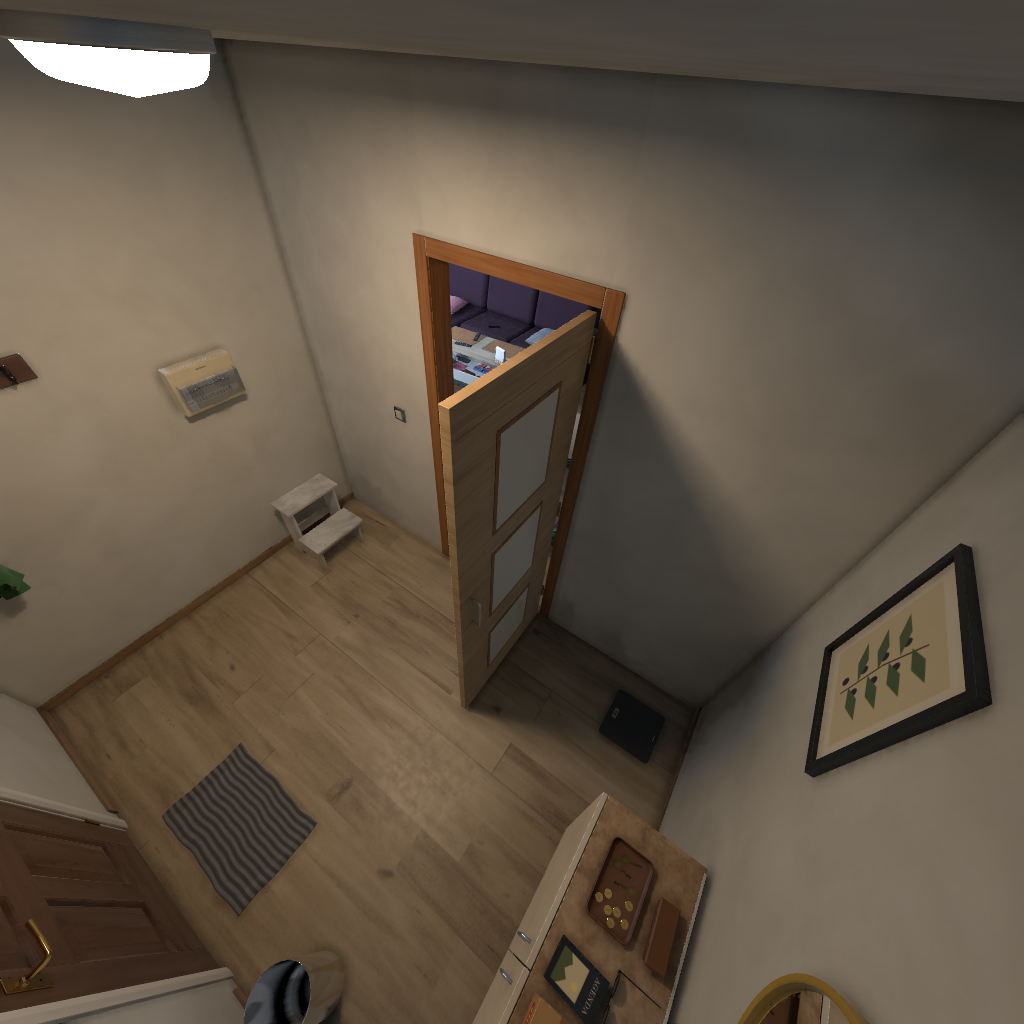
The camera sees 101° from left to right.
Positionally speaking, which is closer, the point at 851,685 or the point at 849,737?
the point at 849,737

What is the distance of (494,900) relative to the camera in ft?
6.282

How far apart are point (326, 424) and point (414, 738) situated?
2155mm

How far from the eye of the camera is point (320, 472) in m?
3.185

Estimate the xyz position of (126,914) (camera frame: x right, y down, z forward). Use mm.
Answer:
(-1396, 1458, 1532)

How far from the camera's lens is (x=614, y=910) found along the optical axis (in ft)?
4.094

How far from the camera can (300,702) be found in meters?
2.447

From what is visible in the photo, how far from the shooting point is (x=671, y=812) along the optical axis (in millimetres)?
2033

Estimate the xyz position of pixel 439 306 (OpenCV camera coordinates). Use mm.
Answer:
(-333, -943, 1941)

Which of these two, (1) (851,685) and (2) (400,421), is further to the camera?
(2) (400,421)

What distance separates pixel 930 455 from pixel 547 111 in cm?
146.9

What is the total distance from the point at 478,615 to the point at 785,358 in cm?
138.4

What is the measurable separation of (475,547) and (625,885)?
1140mm

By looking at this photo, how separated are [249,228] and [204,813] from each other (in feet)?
9.479

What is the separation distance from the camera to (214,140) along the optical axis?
1851 mm

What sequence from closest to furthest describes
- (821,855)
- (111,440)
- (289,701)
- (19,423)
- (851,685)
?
(821,855), (851,685), (19,423), (111,440), (289,701)

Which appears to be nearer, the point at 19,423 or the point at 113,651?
the point at 19,423

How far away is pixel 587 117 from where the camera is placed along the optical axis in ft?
3.887

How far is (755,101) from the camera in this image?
0.987 meters

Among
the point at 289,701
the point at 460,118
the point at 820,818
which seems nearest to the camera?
the point at 820,818

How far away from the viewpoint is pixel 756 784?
1.353 meters

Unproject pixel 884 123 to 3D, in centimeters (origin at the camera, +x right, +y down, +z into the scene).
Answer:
(79.3, -82.7, 90.0)

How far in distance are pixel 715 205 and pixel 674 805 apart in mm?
2431
